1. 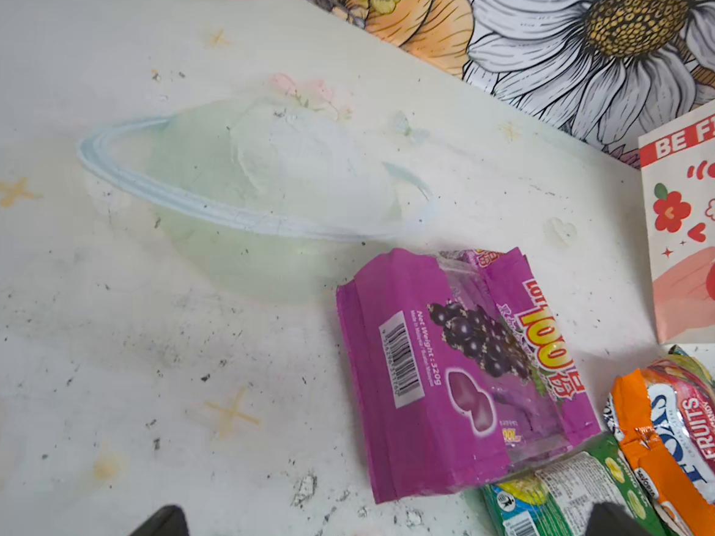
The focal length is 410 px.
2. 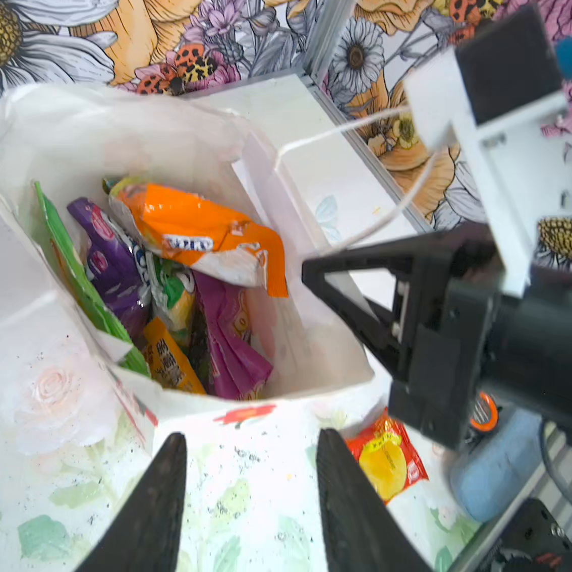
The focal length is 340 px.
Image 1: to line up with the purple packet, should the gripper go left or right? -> right
